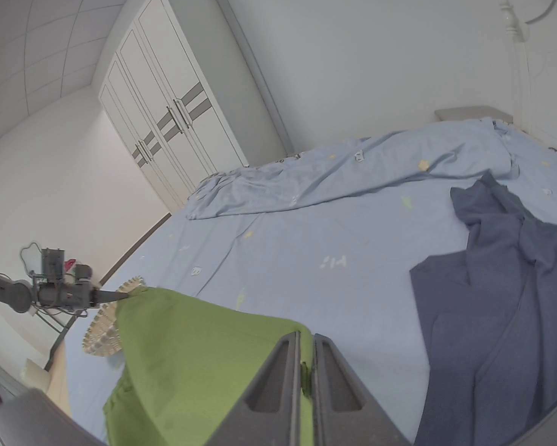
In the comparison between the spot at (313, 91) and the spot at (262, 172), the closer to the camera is the spot at (262, 172).
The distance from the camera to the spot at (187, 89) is 1123 millimeters.
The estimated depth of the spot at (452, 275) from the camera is 211 millimeters.
